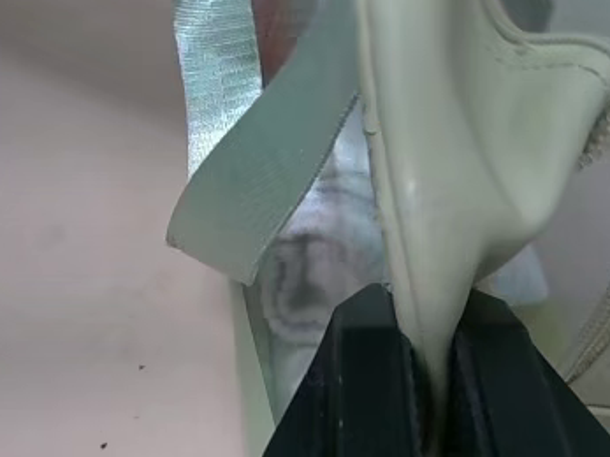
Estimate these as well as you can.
What's the depth to pixel x=457, y=20? Report lengths in millimetres.
=> 89mm.
Can you tell if pixel x=575, y=357 is closer to the camera than pixel x=452, y=384? (yes/no)
=> No.
Determine whether pixel x=280, y=222 is positioned at a distance of less than 300mm from the camera. (yes/no)
=> Yes.
